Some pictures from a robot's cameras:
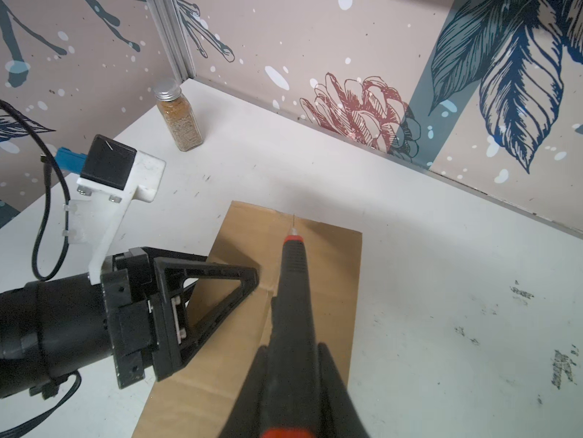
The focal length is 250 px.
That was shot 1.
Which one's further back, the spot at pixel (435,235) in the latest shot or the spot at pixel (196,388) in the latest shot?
The spot at pixel (435,235) in the latest shot.

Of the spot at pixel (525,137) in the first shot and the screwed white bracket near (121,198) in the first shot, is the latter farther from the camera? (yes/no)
No.

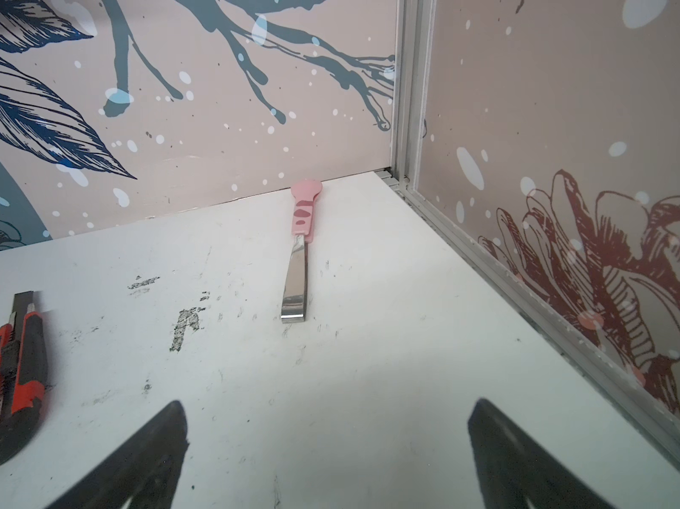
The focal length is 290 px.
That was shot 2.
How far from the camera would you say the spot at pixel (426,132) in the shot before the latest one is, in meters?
0.462 m.

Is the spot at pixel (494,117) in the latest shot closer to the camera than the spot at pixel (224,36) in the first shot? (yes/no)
Yes.

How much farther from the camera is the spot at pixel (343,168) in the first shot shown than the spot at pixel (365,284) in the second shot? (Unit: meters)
0.190 m.

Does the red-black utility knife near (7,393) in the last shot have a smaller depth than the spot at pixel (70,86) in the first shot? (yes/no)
Yes.

